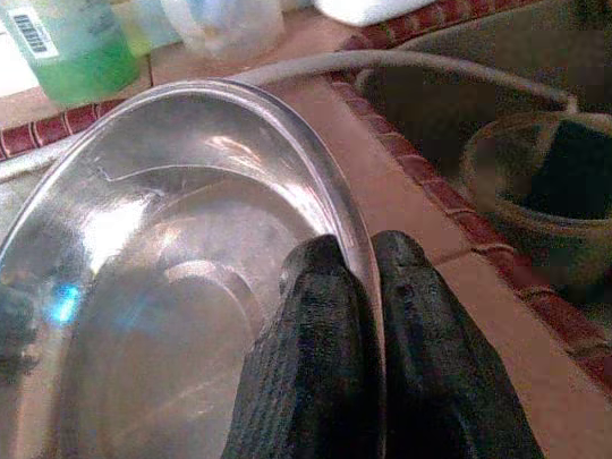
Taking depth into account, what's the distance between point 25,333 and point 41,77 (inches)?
Somewhere around 6.6 in.
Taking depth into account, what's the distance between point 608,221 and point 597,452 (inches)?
Somewhere around 8.1 in.
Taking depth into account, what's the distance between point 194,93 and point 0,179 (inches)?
Somewhere around 7.6 in.
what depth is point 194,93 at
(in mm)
Around 129 mm.
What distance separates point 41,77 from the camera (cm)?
Depth: 27.2 cm.
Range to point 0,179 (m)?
It's 0.259 m away.
